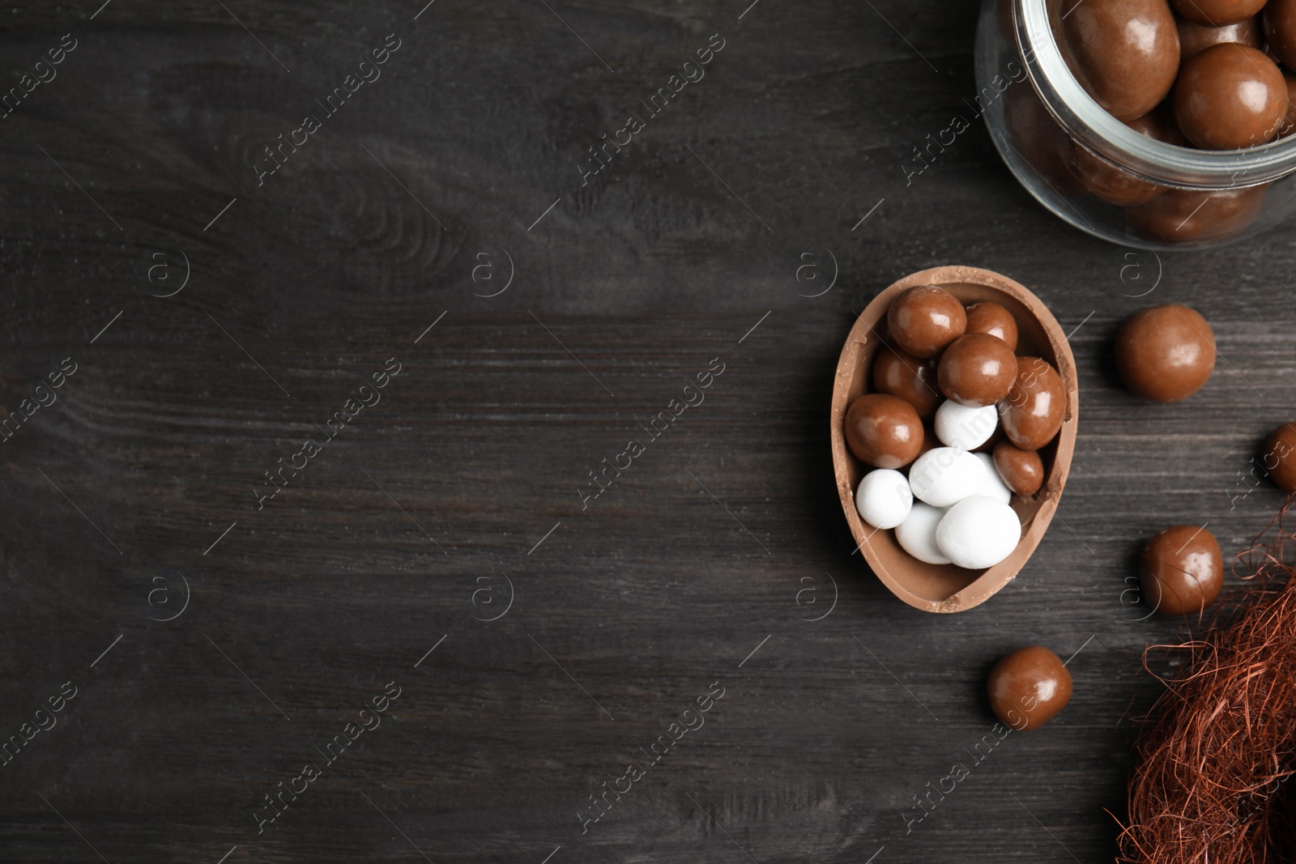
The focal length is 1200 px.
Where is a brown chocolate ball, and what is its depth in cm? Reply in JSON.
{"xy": [1230, 97], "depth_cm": 25.8}
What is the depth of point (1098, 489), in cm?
32.2
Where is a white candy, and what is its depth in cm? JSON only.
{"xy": [978, 533], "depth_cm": 29.2}
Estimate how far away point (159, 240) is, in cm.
32.8
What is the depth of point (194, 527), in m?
0.327
